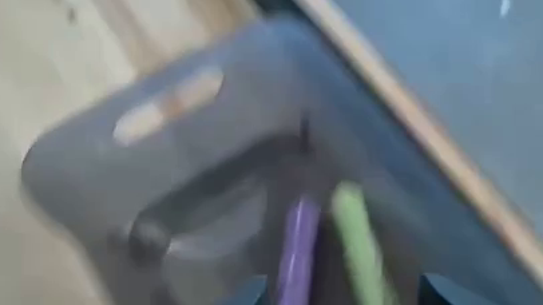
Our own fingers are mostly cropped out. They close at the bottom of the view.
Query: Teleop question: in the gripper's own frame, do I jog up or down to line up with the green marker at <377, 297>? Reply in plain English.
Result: For pointing at the green marker at <377, 297>, the required vertical shift in the gripper frame is down.
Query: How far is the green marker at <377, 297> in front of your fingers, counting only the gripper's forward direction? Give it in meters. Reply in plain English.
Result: The forward distance from the fingertips along the approach axis to the green marker at <377, 297> is 0.088 meters.
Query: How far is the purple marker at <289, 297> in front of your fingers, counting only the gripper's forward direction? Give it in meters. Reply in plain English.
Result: The forward distance from the fingertips along the approach axis to the purple marker at <289, 297> is 0.088 meters.
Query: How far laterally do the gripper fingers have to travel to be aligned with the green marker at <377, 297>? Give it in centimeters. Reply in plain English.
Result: The lateral offset of the green marker at <377, 297> from the gripper fingertips is 2.3 centimeters right.
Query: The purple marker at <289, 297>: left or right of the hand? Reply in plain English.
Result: From the hand's current position, the purple marker at <289, 297> is to the left.
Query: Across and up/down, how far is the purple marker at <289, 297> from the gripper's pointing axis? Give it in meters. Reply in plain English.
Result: The alignment correction needed for the purple marker at <289, 297> in the tool frame is 0.019 meters left and 0.054 meters down.
